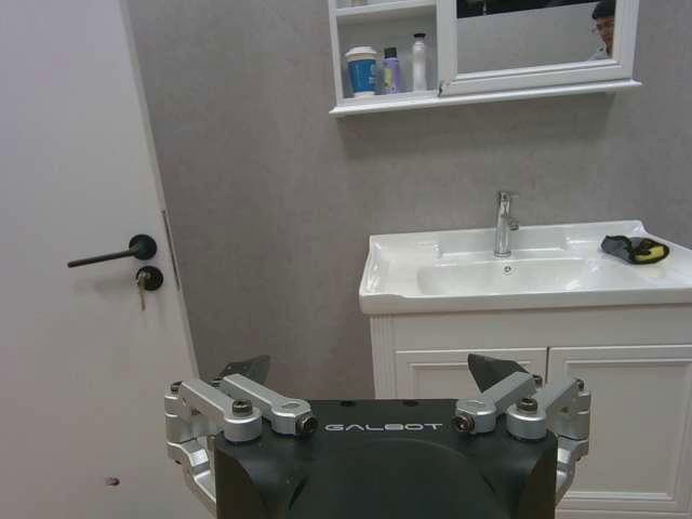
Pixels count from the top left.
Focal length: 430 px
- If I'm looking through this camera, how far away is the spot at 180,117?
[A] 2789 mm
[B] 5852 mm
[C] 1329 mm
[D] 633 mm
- C
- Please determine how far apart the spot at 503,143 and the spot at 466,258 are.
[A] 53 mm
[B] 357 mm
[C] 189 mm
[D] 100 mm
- B
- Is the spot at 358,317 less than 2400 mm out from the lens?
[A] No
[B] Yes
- B
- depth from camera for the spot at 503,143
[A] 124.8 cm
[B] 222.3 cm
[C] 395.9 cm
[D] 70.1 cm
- A
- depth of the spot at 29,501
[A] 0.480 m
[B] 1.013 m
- B
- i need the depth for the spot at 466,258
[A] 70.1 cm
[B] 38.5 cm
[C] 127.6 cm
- C
